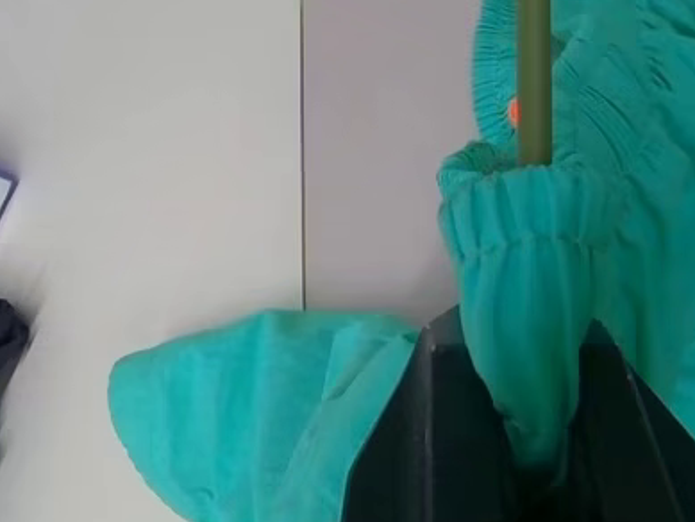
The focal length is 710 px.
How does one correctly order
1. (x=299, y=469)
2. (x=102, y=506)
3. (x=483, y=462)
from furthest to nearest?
(x=102, y=506), (x=299, y=469), (x=483, y=462)

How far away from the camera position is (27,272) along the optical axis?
42.0 cm

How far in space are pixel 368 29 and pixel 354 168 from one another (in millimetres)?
72

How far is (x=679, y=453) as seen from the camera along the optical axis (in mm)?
60

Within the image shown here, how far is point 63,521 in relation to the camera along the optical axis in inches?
14.26

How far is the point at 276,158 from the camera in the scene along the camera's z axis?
35.4 centimetres

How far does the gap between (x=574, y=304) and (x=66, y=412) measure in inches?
14.31

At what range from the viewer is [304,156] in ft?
1.141

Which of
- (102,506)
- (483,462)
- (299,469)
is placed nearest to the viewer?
(483,462)

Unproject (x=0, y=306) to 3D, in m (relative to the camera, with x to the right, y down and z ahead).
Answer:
(-0.181, 0.025, 0.394)

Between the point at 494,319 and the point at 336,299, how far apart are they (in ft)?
0.843

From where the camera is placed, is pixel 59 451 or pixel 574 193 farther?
pixel 59 451

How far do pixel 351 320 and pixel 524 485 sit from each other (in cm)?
23.7

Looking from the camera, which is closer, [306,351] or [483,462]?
[483,462]

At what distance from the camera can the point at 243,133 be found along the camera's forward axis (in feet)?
1.208

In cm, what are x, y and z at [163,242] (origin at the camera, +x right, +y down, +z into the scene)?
(-9.3, -0.9, 37.6)

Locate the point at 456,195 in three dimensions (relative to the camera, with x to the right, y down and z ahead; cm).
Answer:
(1.0, -0.6, 6.6)

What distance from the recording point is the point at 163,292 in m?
0.368

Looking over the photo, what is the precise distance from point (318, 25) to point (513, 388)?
329 millimetres

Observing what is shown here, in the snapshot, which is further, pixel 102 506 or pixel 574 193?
pixel 102 506

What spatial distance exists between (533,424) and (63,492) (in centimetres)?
35.8

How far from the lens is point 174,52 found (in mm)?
405

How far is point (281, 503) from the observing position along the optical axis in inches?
9.98
